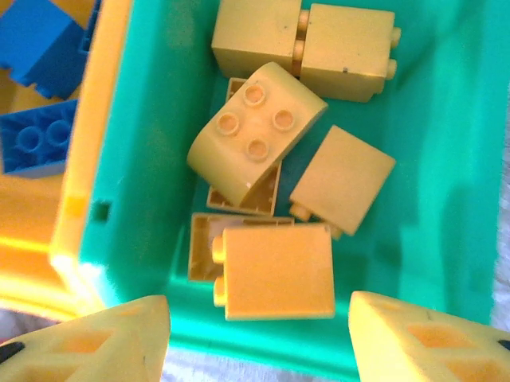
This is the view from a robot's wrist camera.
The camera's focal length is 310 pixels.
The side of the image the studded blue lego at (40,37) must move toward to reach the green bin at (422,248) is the right.
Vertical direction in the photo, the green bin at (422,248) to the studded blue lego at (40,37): up.
